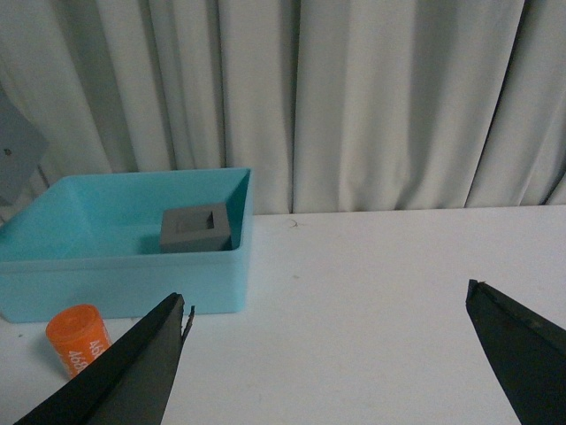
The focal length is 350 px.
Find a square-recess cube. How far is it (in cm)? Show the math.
Position in the image: (196, 227)
Edges: (161, 229), (229, 226)
Size in pixels = √((229 − 161)² + (229 − 226)²) = 68 px
Real size ≈ 8.9 cm
Distance = focal length × real size ÷ size in pixels = 350 × 8.9 ÷ 68 = 45.8 cm
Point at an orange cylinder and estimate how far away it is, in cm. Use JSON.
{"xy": [78, 338], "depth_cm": 32.2}
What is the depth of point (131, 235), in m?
0.61
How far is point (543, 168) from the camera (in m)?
0.62
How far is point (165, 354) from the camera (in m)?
0.09
